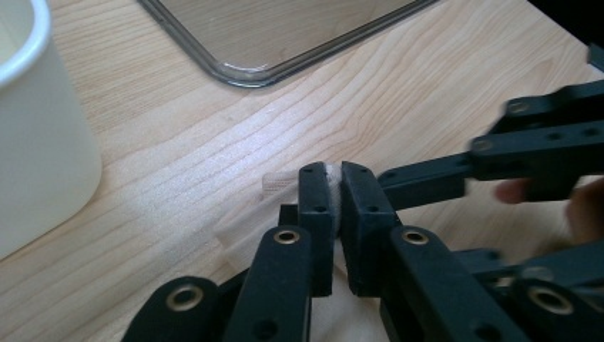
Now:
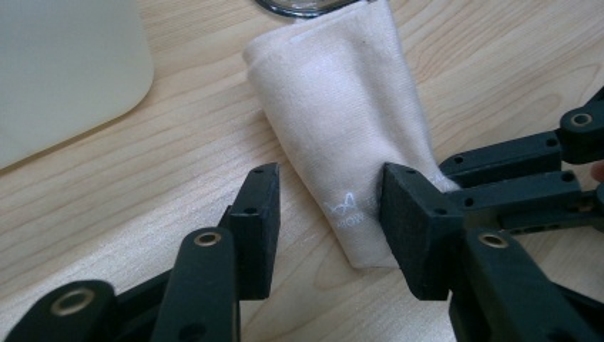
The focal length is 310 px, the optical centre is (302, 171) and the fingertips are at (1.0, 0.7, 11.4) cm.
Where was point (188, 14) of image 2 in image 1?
[130, 85]
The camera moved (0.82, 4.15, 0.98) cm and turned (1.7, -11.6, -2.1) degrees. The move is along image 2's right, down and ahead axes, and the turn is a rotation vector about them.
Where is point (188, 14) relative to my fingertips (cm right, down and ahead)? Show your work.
Match in image 1: (130, 85)
Lens distortion: small
Without the rotation = (130, 85) rotated by (-1.7, 11.6, 2.1) degrees = (208, 97)
Disparity in y = 97 − 14 = 83 px
Pixels from centre = 97 − 171 = -74 px
Depth = (focal length × move down − pixels from centre × move ahead) ÷ disparity = (310 × 4.15 − (-74) × 0.98) ÷ 83 = (1286.5 − (-72.52)) ÷ 83 = 1359.02 ÷ 83 = 16.4 cm
Right of the camera = (x − centre x) × depth ÷ focal length = (188 − 302) × 16.4 ÷ 310 = -6.0 cm
Down from the camera = (y − centre y) × depth ÷ focal length = (14 − 171) × 16.4 ÷ 310 = -8.3 cm
From the fingertips = (right, down, depth) − fingertips = (-6.0, -8.3, 16.4) − (1.0, 0.7, 11.4) = (-7.0, -9.0, 5.0) cm
Between the fingers? no
